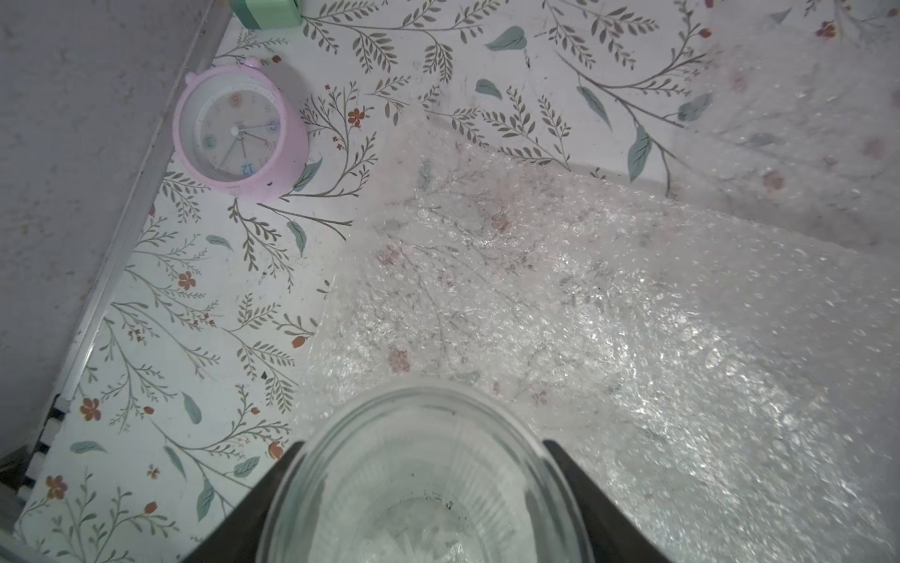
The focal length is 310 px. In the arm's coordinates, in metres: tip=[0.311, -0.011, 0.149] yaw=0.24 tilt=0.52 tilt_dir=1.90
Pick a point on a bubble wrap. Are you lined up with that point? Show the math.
Bubble wrap: pixel (682, 338)
Where the gripper would land: (437, 360)
Offset right in the image ≈ 0.177 m
Offset up in the image ≈ 0.016 m
Image right, in the arm's axes = (cos(yaw), sin(yaw)) = (cos(0.24), sin(0.24)) = (0.971, 0.238)
Image up, in the arm's axes = (-sin(yaw), cos(yaw)) = (-0.238, 0.971)
Move = offset right × image right + offset up × image up = 0.177 × (0.971, 0.238) + 0.016 × (-0.238, 0.971) = (0.168, 0.058) m
Target = tip + move = (0.311, -0.011) + (0.168, 0.058) = (0.479, 0.047) m
Length of the move = √(0.168² + 0.058²) = 0.178 m
Lined up (within 0.02 m)? 0.178 ≥ 0.02, so no
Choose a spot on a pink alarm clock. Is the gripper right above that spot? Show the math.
Pink alarm clock: pixel (239, 132)
Where the gripper would land: (437, 360)
Offset right in the image ≈ -0.141 m
Offset up in the image ≈ 0.155 m
Image right, in the arm's axes = (cos(yaw), sin(yaw)) = (cos(0.24), sin(0.24)) = (0.971, 0.238)
Image up, in the arm's axes = (-sin(yaw), cos(yaw)) = (-0.238, 0.971)
Move = offset right × image right + offset up × image up = -0.141 × (0.971, 0.238) + 0.155 × (-0.238, 0.971) = (-0.174, 0.117) m
Target = tip + move = (0.311, -0.011) + (-0.174, 0.117) = (0.137, 0.106) m
Length of the move = √((-0.174)² + 0.117²) = 0.210 m
Lined up (within 0.02 m)? 0.210 ≥ 0.02, so no
